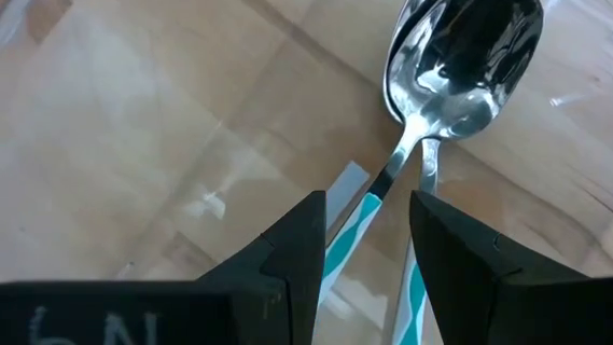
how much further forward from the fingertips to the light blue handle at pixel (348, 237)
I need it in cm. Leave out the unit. 1.4
